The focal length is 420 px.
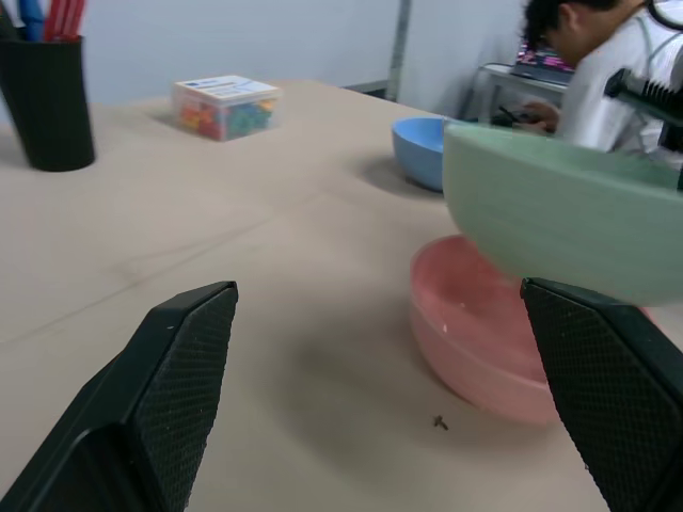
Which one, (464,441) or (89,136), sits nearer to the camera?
(464,441)

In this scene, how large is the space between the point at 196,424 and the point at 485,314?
0.787 ft

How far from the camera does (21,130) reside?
1.373ft

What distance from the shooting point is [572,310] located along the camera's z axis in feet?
0.265

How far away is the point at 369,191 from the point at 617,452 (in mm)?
405

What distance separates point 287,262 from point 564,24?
94.1 cm

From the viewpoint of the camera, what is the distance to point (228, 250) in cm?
34.2

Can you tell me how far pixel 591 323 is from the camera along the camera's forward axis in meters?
0.075

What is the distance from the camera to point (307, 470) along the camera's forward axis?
0.195m

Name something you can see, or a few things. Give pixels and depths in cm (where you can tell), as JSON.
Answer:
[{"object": "person", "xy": [598, 64], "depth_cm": 86.7}, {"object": "pink bowl", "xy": [480, 341]}]

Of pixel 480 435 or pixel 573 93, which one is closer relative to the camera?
pixel 480 435

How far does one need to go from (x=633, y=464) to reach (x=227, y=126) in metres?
0.561

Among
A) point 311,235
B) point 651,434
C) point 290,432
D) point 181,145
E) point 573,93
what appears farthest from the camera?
point 573,93

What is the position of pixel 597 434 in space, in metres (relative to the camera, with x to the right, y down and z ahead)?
(0.044, 0.031, 0.072)

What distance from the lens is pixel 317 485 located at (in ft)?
0.619

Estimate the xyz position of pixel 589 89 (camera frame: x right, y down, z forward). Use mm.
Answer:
(519, -354, 868)

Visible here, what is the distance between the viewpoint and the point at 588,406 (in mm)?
75

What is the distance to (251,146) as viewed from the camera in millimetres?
540
